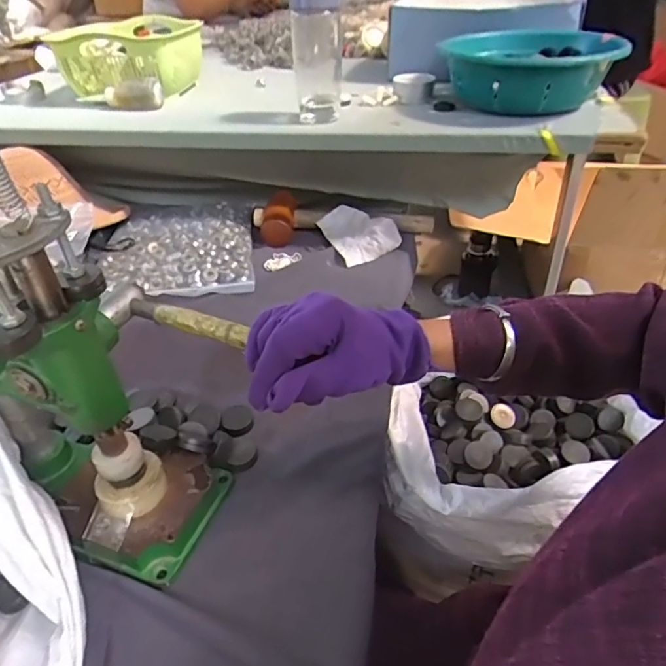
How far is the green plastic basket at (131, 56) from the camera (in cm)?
95.8
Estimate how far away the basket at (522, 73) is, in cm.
76.7
